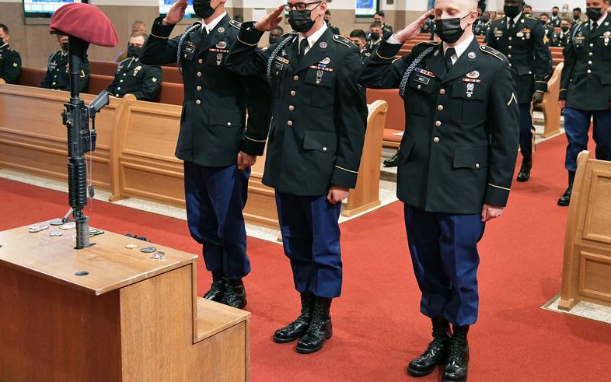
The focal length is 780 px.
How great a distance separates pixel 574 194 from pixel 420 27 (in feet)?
4.78

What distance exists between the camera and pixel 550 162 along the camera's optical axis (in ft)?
24.0

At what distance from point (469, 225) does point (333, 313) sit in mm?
1078

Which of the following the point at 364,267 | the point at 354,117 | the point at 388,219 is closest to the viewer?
the point at 354,117

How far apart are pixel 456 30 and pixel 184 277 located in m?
1.28

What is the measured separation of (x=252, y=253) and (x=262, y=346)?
1.39m

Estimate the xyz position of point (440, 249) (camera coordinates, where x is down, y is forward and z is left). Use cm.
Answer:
(22, 297, -51)

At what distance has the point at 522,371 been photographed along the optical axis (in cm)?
318

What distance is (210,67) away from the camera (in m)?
3.49

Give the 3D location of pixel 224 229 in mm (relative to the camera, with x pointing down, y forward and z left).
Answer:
(175, 3597, 373)

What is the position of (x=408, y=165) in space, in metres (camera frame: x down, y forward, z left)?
(-0.10, 3.00, -0.39)

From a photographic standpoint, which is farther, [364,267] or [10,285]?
[364,267]

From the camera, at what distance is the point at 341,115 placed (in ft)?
10.3

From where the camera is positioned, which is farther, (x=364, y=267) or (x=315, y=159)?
(x=364, y=267)

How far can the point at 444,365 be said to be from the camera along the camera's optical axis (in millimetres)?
3168

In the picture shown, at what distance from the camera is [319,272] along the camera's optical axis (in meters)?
3.28

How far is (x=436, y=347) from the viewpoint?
3.13 m

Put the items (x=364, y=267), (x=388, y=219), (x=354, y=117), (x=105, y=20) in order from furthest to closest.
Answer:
(x=388, y=219) > (x=364, y=267) > (x=354, y=117) > (x=105, y=20)

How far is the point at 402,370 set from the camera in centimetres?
316

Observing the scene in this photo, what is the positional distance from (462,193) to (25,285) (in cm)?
156

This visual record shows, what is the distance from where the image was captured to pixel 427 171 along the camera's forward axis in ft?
9.59

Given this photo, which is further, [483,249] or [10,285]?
[483,249]

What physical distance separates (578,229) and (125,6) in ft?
34.4
